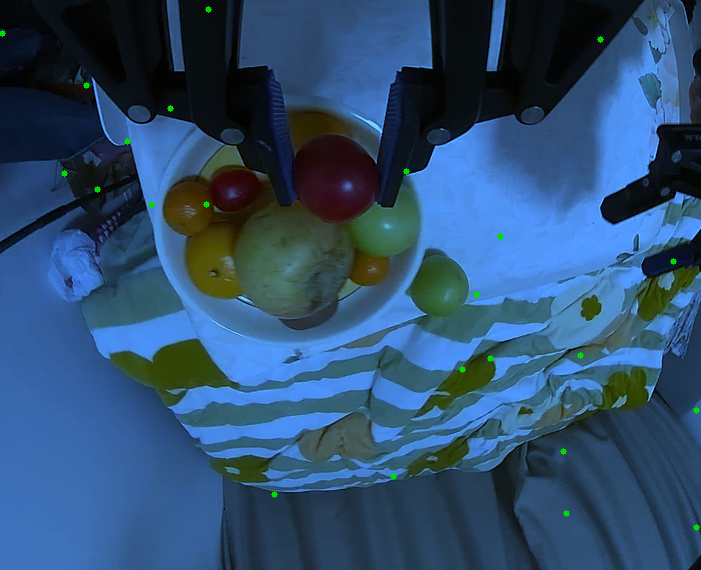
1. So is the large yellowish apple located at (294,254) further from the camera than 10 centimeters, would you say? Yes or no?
Yes.
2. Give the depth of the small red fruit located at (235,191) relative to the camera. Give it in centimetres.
19.4
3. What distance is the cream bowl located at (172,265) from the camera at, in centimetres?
21.1
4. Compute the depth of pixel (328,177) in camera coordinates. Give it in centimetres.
10.1
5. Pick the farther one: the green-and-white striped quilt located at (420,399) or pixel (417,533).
pixel (417,533)
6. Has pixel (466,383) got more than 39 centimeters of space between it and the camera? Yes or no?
Yes.
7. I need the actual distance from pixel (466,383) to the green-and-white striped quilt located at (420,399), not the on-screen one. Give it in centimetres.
12.3
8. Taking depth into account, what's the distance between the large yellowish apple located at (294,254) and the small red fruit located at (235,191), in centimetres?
7.7
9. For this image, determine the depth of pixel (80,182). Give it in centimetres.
53.6
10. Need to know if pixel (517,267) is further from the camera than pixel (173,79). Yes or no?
Yes.
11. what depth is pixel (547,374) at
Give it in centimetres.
77.2
